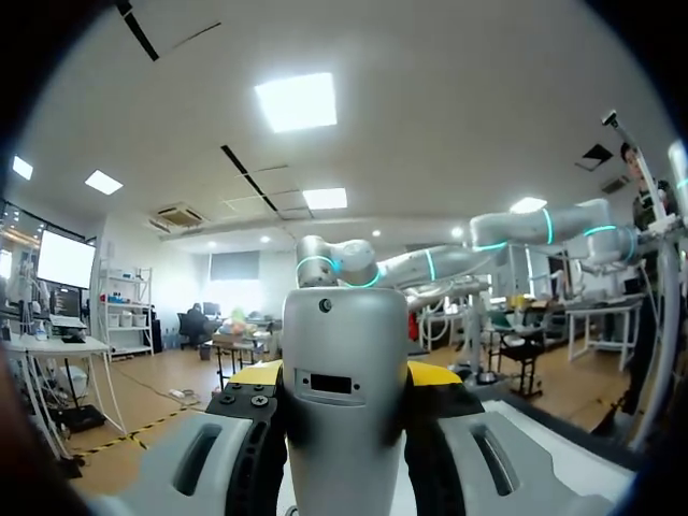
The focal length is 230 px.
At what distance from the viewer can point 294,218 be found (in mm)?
3937

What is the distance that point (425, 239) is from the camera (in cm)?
499.6

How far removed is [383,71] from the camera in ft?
3.896

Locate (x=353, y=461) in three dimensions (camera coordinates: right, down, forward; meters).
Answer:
(0.002, 0.082, 0.069)

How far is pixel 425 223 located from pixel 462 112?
2.655m

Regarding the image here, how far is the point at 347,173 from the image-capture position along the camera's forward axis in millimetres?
2634

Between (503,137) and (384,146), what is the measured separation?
1.340 metres

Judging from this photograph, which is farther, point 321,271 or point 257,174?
point 257,174

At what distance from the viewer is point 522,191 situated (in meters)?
2.787

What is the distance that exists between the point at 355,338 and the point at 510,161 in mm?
3135

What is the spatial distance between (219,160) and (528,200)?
15.740 feet

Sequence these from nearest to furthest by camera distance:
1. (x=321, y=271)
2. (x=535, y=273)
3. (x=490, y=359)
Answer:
(x=321, y=271)
(x=490, y=359)
(x=535, y=273)

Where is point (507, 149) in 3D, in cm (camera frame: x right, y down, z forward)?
(183.0, -134.2, 189.9)

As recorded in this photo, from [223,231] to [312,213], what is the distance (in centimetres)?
183.1

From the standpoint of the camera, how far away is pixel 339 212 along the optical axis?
12.442ft

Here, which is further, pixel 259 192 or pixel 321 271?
pixel 259 192

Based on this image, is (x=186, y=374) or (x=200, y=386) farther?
(x=186, y=374)

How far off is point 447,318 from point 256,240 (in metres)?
4.256

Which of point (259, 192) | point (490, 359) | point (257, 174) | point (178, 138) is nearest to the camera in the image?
point (178, 138)

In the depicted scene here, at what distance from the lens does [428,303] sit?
1.489 meters

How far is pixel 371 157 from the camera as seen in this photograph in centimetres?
231.6

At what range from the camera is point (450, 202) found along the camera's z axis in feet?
11.142

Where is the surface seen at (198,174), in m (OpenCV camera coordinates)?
(-1.854, -1.124, 2.183)
